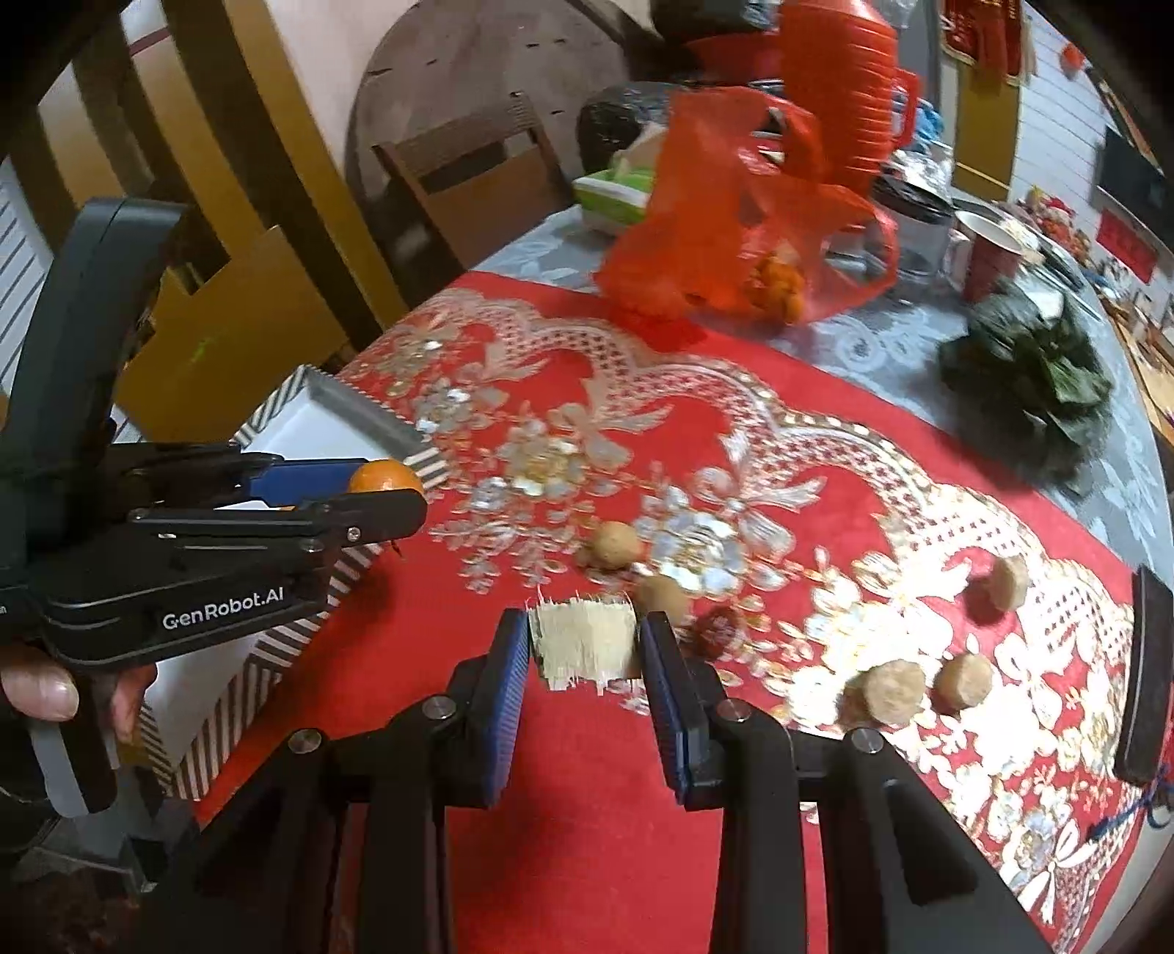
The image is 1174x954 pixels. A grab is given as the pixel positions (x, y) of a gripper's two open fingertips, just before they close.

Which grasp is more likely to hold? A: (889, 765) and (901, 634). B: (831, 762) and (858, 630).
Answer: A

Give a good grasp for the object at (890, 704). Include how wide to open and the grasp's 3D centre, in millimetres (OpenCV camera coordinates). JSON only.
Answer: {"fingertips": [[871, 645], [894, 749]], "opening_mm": 53, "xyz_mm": [142, 88, 160]}

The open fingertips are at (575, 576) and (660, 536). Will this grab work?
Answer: Yes

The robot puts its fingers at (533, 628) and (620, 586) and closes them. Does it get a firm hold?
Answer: No

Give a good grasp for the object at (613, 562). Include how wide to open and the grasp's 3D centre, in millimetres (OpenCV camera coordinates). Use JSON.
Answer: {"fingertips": [[616, 519], [619, 591]], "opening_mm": 41, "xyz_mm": [20, 24, 229]}

